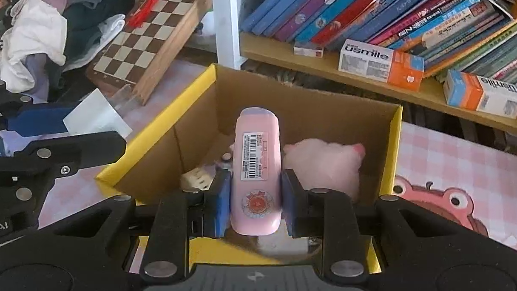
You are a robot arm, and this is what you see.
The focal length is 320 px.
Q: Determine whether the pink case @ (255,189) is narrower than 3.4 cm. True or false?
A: True
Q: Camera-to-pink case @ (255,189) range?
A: That's 13.4 cm.
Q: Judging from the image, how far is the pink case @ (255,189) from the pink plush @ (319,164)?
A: Roughly 20.9 cm.
